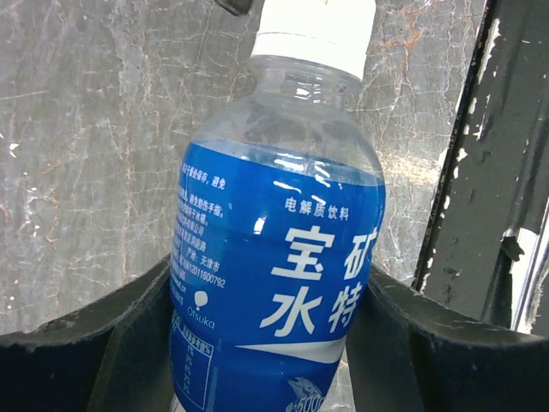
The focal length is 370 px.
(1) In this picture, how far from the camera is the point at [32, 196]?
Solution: 0.298m.
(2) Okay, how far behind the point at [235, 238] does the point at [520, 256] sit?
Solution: 0.152m.
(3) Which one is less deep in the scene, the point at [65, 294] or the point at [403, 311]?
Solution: The point at [403, 311].
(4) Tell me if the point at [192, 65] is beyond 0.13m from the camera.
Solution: Yes.
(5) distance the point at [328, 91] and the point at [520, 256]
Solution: 0.207m.
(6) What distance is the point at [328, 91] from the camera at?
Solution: 0.095m.
